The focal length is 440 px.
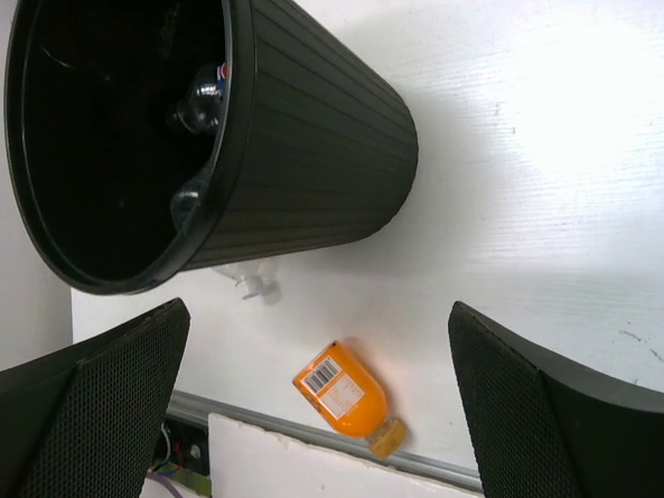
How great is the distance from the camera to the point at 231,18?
0.638 ft

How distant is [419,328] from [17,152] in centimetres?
36.6

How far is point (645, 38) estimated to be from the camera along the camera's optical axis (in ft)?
1.063

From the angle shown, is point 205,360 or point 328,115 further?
point 205,360

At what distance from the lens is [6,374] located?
82mm

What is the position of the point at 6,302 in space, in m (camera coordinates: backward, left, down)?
(-0.773, 0.579, 0.095)

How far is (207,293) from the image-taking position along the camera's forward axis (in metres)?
0.603

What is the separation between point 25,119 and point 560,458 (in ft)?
1.268

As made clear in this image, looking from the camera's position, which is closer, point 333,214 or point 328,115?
point 328,115

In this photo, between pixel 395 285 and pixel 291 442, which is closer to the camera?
pixel 395 285

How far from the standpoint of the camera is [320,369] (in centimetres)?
41.7

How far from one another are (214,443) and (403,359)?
322mm

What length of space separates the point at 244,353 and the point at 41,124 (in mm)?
345

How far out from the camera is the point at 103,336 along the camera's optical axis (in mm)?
109

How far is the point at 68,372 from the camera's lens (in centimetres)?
8.6

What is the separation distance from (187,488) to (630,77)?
72.0cm

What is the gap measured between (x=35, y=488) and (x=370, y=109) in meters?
0.298

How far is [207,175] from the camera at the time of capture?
0.203m

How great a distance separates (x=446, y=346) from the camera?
1.367 feet

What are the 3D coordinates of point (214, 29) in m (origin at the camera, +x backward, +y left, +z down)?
(-0.363, 0.097, -0.181)

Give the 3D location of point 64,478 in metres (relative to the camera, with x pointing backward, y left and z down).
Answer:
(-0.083, 0.052, 0.044)

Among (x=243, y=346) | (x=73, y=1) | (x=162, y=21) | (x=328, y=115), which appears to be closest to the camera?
(x=328, y=115)

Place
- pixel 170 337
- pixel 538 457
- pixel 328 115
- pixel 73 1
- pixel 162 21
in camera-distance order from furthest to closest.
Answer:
1. pixel 162 21
2. pixel 73 1
3. pixel 328 115
4. pixel 170 337
5. pixel 538 457
